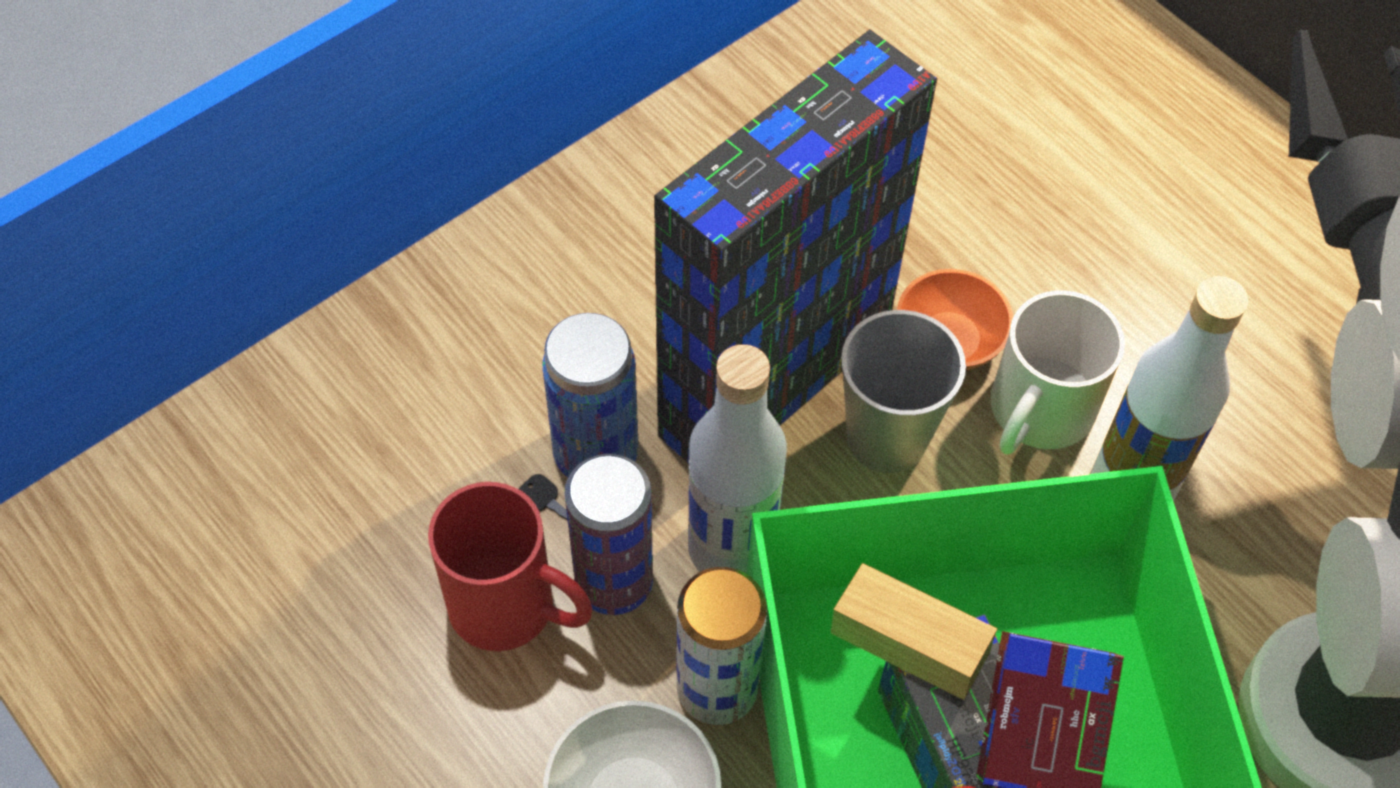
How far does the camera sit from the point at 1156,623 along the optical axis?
112.2 cm

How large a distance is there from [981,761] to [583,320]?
0.370 metres

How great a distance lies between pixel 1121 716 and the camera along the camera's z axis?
1129 millimetres

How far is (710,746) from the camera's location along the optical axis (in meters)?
1.079

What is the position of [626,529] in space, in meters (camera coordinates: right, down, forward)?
(-0.045, 0.082, 1.056)

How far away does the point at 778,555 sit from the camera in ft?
3.668

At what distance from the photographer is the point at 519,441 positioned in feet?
4.040

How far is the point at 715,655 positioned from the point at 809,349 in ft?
0.832

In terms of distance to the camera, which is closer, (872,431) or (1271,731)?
(1271,731)

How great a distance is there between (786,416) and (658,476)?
0.101 meters

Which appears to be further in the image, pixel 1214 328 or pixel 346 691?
pixel 346 691

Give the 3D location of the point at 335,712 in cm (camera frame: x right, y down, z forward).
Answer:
(-23.6, 20.6, 112.6)

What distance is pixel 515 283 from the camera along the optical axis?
4.269 ft

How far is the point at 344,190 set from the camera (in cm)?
132.1

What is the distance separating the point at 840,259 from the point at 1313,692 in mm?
398

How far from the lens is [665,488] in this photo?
3.982ft
